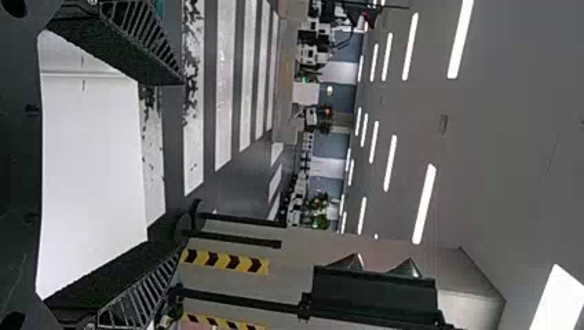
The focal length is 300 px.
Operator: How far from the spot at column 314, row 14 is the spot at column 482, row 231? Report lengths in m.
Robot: Roughly 7.485 meters.
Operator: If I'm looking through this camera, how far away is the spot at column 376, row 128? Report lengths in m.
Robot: The spot at column 376, row 128 sits about 8.521 meters away.
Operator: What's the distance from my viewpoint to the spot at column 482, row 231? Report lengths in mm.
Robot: It's about 2737 millimeters away.
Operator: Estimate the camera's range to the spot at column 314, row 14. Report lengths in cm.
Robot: 834.3 centimeters.
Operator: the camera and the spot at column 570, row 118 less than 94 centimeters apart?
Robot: No.
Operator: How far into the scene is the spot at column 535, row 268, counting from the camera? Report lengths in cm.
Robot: Estimated at 206.8 centimeters.
